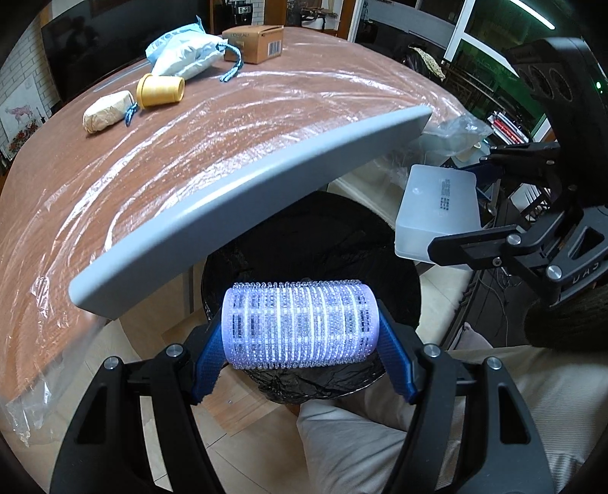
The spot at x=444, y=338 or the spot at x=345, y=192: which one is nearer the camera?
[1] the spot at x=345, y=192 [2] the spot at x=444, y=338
[2] the spot at x=444, y=338
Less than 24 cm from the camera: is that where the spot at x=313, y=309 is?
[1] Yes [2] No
[1] Yes
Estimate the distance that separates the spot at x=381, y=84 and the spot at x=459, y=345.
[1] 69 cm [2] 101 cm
[1] 69 cm
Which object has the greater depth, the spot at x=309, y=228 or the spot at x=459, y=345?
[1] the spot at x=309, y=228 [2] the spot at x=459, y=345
[2] the spot at x=459, y=345
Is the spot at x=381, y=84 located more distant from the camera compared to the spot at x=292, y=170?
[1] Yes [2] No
[1] Yes
